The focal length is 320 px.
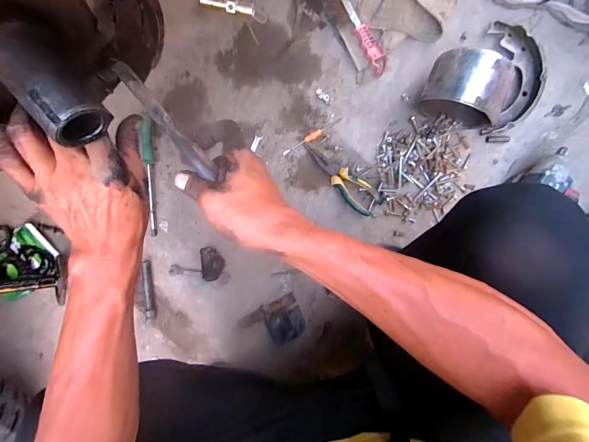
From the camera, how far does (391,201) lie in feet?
2.137

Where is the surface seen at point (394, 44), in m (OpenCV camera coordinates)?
(0.190, -0.336, 0.603)

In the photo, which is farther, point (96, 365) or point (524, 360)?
point (96, 365)

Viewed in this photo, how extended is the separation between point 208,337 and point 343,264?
0.553 m

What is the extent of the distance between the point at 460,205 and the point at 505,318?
0.133 meters

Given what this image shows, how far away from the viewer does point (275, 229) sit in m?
0.269

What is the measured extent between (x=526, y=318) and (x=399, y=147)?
43.8 centimetres

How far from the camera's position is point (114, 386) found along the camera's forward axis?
12.09 inches

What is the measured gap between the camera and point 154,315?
2.298ft

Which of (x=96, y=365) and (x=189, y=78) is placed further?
(x=189, y=78)

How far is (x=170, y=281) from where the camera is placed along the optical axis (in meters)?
0.694

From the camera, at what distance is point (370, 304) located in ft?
0.860

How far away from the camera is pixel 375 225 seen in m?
0.662

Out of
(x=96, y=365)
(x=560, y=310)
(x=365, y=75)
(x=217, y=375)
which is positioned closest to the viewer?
(x=560, y=310)

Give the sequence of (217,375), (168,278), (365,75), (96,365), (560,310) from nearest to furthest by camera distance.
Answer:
1. (560,310)
2. (96,365)
3. (217,375)
4. (365,75)
5. (168,278)

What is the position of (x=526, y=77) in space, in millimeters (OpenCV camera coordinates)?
(433, -268, 590)

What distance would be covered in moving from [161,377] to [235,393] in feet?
0.397

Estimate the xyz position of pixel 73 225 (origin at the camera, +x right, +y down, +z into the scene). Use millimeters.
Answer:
(-202, 5, 290)

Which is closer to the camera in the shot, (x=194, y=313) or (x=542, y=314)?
(x=542, y=314)

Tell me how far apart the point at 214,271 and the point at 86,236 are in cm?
36.5

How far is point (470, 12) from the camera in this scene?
0.599 m

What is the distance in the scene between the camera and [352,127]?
2.097 feet

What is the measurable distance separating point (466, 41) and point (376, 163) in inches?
11.28
